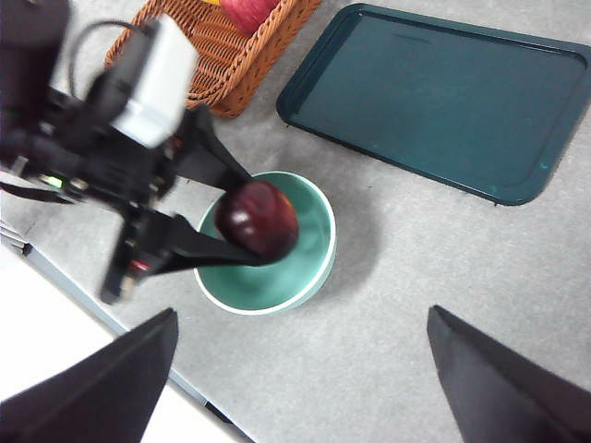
With the gripper opened to 10 cm, will the plum fit between the fingers? Answer yes or no.
Yes
Of the dark teal tray and the plum, which sits deeper in the scene? Use a full sentence.
Comparing the dark teal tray with the plum, the object at greater depth is the dark teal tray.
